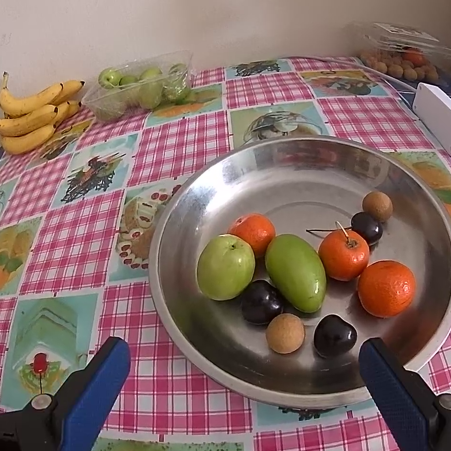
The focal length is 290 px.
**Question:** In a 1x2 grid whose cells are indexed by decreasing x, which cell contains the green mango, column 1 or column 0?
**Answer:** Column 0.

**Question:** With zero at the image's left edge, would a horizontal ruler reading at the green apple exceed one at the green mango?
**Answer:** No.

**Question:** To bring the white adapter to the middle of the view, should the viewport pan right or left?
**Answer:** Right.

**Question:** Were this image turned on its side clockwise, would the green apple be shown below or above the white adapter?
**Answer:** Above.

